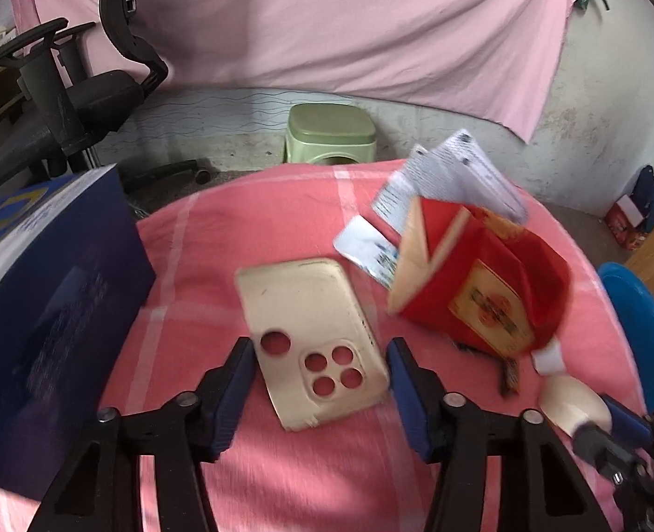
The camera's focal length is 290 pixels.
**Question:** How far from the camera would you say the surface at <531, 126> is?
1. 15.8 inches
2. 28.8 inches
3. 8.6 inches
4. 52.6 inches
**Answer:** 2. 28.8 inches

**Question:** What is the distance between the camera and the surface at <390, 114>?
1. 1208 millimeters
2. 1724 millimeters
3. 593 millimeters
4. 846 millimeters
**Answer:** 4. 846 millimeters

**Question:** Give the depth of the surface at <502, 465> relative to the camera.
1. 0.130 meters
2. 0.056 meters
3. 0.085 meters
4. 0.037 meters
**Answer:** 2. 0.056 meters

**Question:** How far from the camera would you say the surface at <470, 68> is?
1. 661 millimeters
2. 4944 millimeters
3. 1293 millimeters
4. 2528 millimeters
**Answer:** 1. 661 millimeters

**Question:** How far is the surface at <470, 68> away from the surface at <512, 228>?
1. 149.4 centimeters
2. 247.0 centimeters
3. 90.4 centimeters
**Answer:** 3. 90.4 centimeters

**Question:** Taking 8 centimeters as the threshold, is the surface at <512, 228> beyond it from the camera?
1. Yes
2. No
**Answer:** 1. Yes

